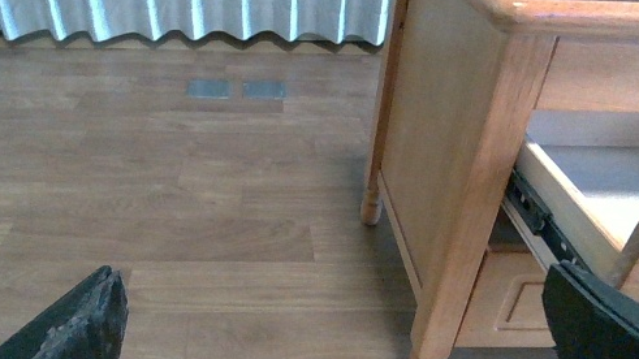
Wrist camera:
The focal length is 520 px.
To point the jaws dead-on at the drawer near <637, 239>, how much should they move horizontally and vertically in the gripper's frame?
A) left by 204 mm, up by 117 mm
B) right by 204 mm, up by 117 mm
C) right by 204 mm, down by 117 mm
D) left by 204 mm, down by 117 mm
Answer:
C)
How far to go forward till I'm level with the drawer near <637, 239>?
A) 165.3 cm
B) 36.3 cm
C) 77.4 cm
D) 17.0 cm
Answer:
D)
